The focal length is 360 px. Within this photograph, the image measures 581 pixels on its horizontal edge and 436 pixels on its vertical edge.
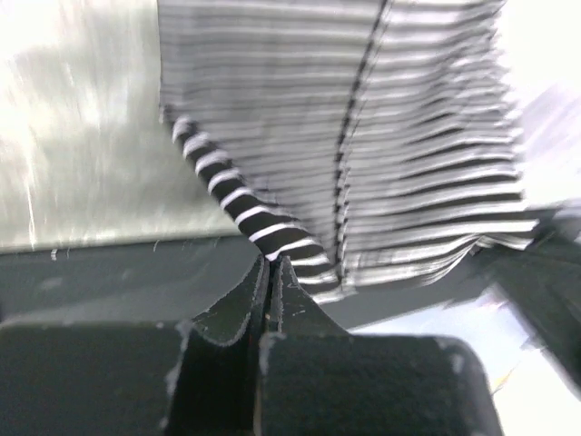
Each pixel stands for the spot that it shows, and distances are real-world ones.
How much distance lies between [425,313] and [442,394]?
407 millimetres

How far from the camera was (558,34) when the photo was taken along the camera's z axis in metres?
0.26

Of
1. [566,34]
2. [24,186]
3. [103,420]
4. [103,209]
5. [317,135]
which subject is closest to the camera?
[103,420]

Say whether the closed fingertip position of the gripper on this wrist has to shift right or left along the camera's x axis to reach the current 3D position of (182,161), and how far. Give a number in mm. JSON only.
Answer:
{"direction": "left", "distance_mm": 48}

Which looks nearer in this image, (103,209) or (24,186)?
(24,186)

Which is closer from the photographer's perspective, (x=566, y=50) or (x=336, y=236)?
(x=336, y=236)

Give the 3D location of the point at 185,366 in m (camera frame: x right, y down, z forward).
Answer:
(-0.010, 0.015, 0.035)

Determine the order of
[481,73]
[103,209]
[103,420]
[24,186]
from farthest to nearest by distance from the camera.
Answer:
[481,73]
[103,209]
[24,186]
[103,420]

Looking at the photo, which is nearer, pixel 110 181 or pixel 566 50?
pixel 110 181

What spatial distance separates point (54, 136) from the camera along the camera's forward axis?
0.15 m

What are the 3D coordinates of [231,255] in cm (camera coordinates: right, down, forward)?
(-3.6, 2.2, 22.4)

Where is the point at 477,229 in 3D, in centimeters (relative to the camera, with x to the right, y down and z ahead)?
(10.0, 0.5, 18.7)

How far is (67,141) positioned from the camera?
0.15 meters

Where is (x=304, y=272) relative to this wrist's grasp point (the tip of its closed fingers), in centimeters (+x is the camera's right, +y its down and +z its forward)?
(1.2, 0.4, 0.1)

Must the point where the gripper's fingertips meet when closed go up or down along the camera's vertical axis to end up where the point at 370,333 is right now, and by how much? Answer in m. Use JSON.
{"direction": "down", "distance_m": 0.098}

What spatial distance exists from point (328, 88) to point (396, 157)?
0.06 metres

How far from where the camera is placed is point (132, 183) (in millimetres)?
174

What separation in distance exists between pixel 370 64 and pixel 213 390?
191mm

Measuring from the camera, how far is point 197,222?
0.20 metres

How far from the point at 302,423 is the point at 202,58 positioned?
15.8 centimetres

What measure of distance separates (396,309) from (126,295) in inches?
10.24

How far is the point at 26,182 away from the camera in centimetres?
15.2

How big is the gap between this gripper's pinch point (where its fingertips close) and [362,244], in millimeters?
80

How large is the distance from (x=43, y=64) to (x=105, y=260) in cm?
9.6

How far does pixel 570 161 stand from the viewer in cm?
37.0

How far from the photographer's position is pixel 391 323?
374 mm

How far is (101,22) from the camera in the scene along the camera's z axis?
0.442ft
